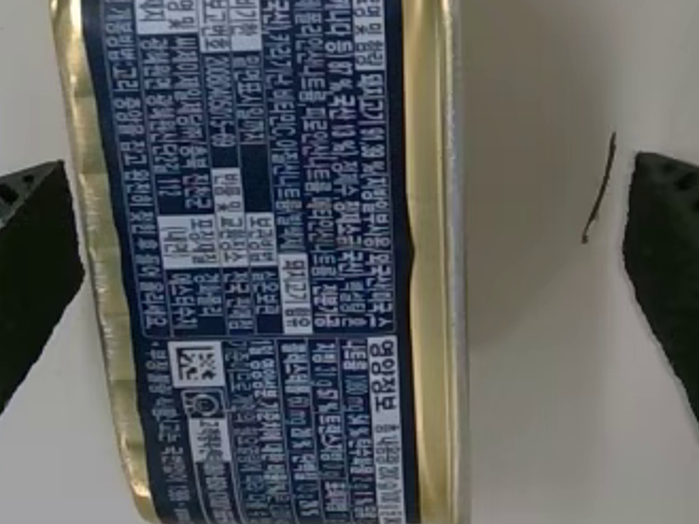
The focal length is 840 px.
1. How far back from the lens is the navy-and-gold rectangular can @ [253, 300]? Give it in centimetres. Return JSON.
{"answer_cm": 11.2}
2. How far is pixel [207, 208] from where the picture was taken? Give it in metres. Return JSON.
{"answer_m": 0.108}
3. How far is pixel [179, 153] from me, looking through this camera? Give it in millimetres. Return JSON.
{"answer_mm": 106}
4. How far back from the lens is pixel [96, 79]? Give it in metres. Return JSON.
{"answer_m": 0.104}
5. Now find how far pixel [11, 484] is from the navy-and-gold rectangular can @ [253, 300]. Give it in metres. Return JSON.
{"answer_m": 0.108}
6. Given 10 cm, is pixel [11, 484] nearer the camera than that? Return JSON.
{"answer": false}
